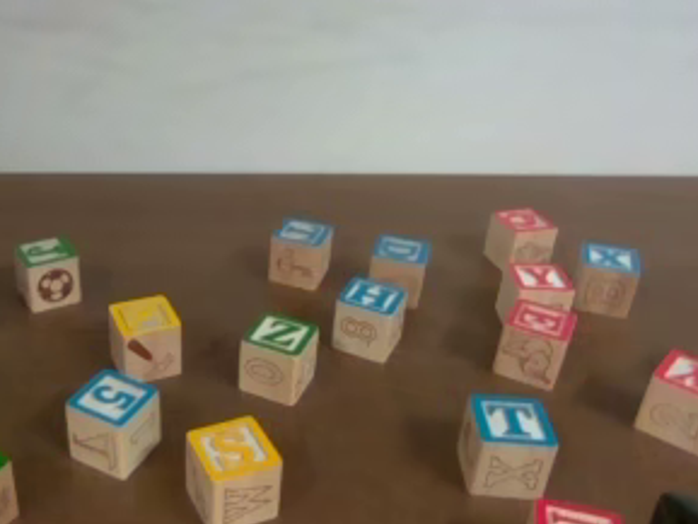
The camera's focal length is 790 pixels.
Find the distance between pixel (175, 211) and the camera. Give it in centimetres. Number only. 55.5
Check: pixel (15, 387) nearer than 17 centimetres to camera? No.
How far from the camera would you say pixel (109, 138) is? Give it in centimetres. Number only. 58.8
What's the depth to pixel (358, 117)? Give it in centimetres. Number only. 61.8
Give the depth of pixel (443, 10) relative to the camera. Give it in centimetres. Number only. 59.0
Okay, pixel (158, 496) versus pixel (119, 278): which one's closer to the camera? pixel (158, 496)
